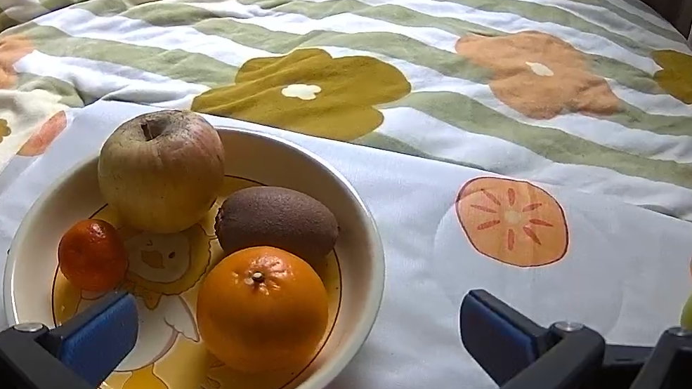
- After rotating the image a quarter turn to the right, would the kiwi sit above or below the apple?
= below
- Seen from the reverse side of a transparent slide of this photo, which side of the small mandarin at <92, 255> is the kiwi on: right or left?
= left
